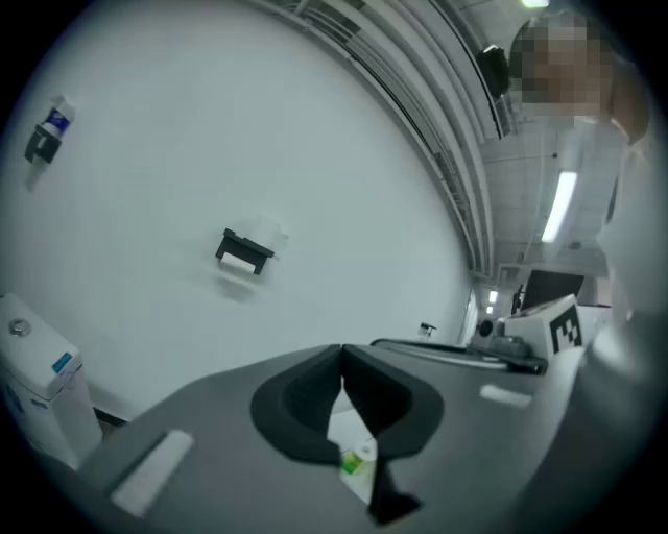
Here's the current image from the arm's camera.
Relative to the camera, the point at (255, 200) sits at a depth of 32.5 centimeters.
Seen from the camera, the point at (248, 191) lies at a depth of 31.5 centimeters.
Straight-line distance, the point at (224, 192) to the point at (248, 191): 5.4 centimeters.
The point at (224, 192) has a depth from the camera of 28.5 centimeters.
